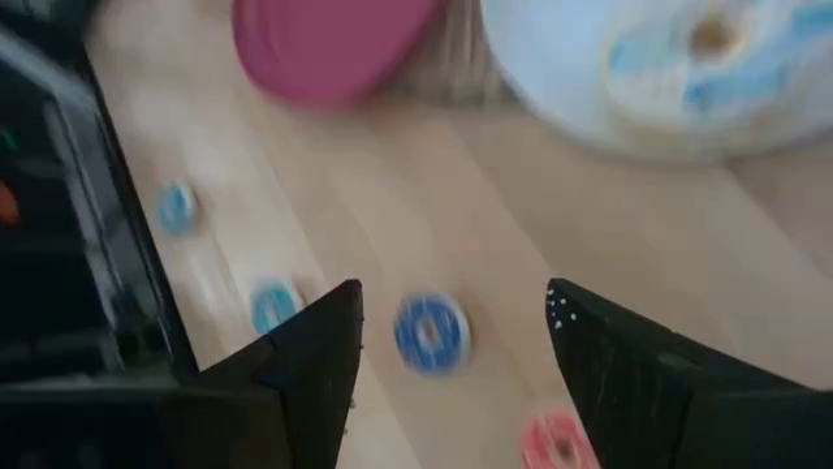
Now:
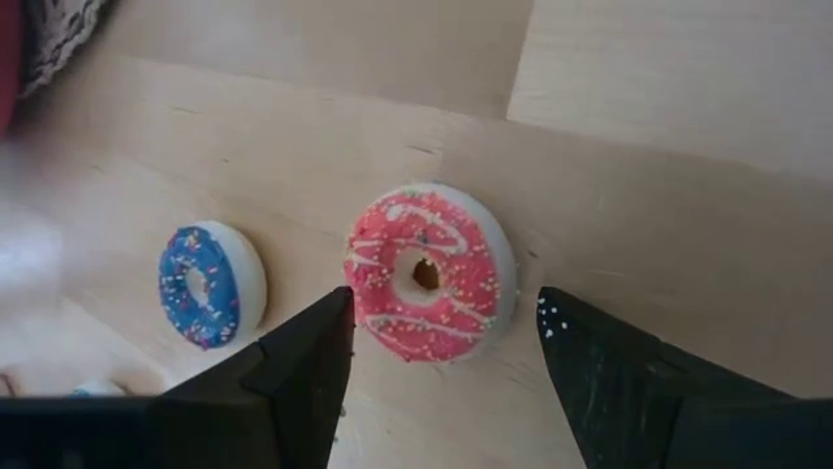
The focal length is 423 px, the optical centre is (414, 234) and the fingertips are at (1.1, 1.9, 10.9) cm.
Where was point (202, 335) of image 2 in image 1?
[423, 364]
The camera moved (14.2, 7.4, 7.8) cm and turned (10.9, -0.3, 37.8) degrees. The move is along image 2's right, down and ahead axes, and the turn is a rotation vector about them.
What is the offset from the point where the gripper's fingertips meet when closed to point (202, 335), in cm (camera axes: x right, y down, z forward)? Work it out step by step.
Match in image 1: (423, 364)
Lens distortion: small
Without the rotation = (423, 364) rotated by (-10.9, 0.3, -37.8) degrees = (536, 415)
Disparity in x = 536 - 202 = 334 px
Pixels from centre = 536 - 414 = 122 px
Depth = (focal length · move right - pixels from centre · move ahead) / disparity = (423 · 14.2 - 122 · 7.8) / 334 = (6006.6 - 951.6) / 334 = 5055 / 334 = 15.1 cm
Right of the camera = (x - centre x) · depth / focal length = (202 - 414) · 15.1 / 423 = -7.6 cm
Down from the camera = (y - centre y) · depth / focal length = (335 - 234) · 15.1 / 423 = 3.6 cm
From the fingertips = (right, down, depth) - fingertips = (-7.6, 3.6, 15.1) - (1.1, 1.9, 10.9) = (-8.7, 1.7, 4.2) cm
Between the fingers? no
